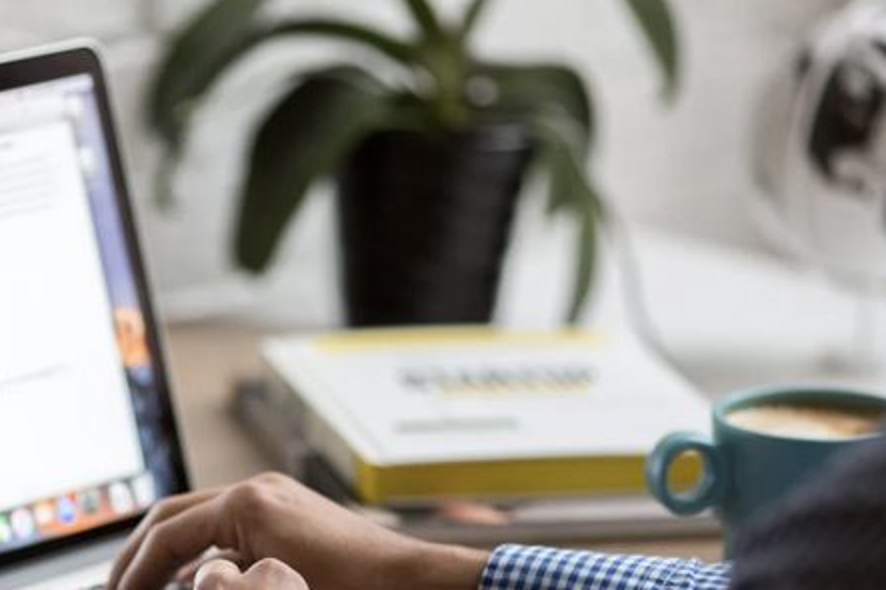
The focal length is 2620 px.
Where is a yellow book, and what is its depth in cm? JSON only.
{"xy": [479, 411], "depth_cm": 149.6}
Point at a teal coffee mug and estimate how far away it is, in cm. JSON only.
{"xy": [765, 449], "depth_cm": 131.1}
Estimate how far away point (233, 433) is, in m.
1.59
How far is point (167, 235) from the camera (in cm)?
185.7
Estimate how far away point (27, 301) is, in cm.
136.0
